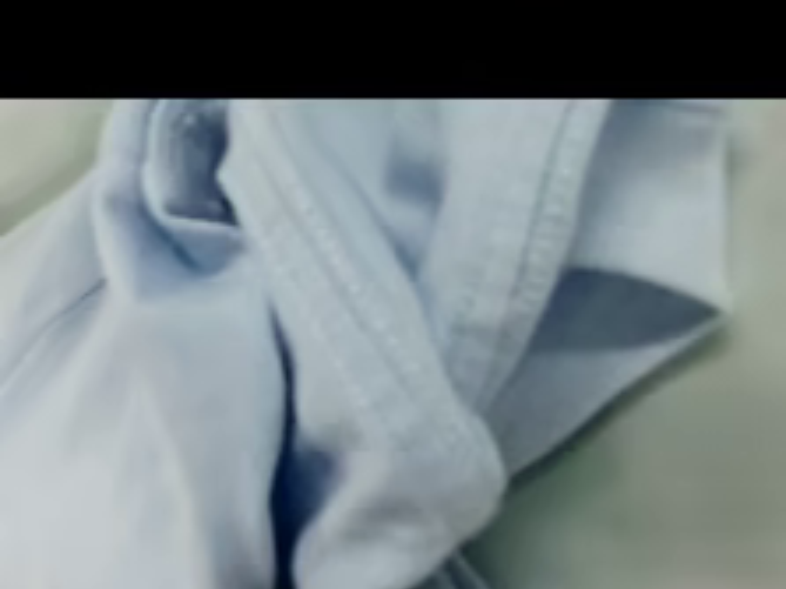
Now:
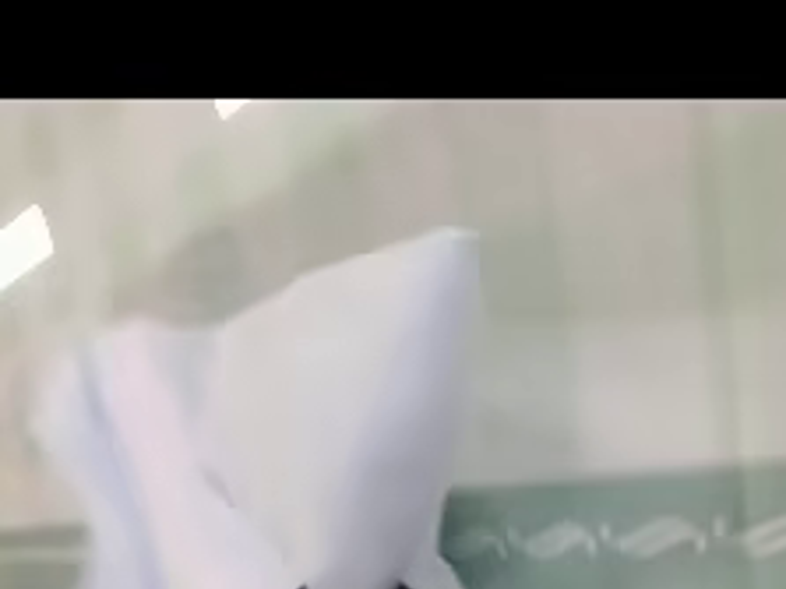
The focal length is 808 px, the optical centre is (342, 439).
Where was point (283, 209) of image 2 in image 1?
out of view
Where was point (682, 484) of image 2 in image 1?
out of view
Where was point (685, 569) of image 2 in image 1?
out of view
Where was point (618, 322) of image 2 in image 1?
out of view
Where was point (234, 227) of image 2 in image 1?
out of view
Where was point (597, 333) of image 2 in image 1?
out of view
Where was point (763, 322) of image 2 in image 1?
out of view
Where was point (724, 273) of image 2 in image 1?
out of view
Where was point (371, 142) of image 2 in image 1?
out of view
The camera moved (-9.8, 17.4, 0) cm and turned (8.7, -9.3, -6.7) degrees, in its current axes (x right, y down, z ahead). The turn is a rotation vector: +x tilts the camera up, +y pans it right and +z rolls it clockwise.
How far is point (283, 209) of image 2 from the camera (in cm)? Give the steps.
Match in image 1: out of view, so can't triangulate
Depth ≈ 31.9 cm
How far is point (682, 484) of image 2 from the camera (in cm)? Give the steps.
Match in image 1: out of view, so can't triangulate
Depth ≈ 22.0 cm
